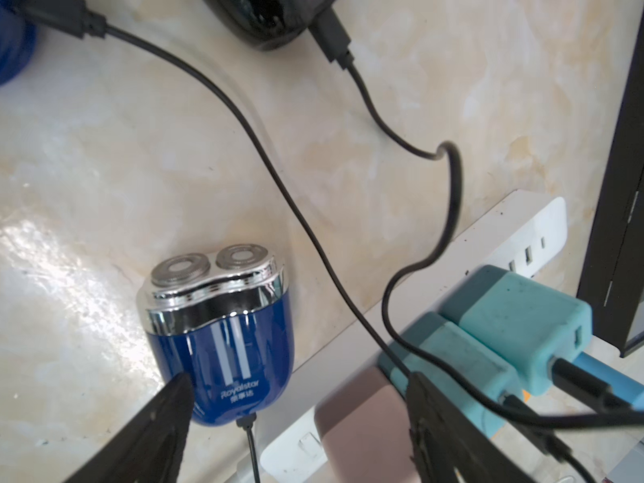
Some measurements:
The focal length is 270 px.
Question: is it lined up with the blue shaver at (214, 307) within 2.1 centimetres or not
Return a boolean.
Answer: False

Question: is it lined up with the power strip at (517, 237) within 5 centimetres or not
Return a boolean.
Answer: False

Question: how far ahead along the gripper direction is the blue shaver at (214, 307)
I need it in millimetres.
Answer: 11 millimetres

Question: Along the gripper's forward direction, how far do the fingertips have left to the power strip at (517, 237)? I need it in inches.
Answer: 3.0 inches

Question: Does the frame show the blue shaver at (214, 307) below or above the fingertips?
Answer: Above

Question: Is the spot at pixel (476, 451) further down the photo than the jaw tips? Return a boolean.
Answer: True

